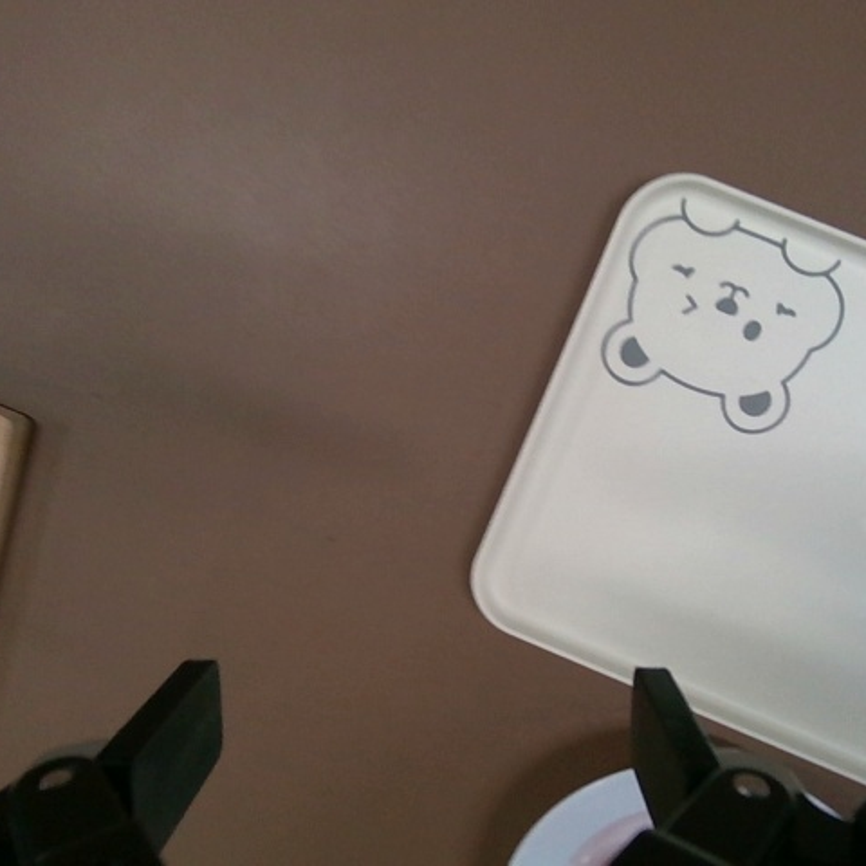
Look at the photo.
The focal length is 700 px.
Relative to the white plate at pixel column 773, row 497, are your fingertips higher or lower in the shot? Lower.
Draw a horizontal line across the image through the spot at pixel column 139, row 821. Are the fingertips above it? Yep.
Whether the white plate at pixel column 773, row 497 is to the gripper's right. Yep.
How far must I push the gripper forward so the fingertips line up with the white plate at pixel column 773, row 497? 21.7cm.
